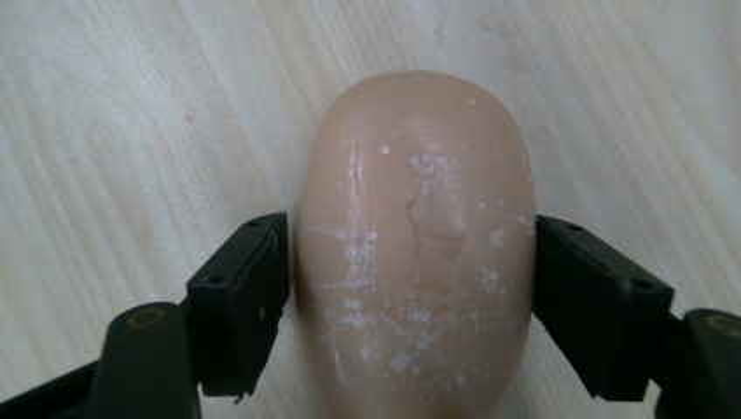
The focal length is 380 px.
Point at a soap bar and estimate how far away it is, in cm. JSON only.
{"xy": [415, 234], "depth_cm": 7.1}
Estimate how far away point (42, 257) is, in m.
0.104
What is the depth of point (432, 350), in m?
0.071
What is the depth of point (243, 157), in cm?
10.7
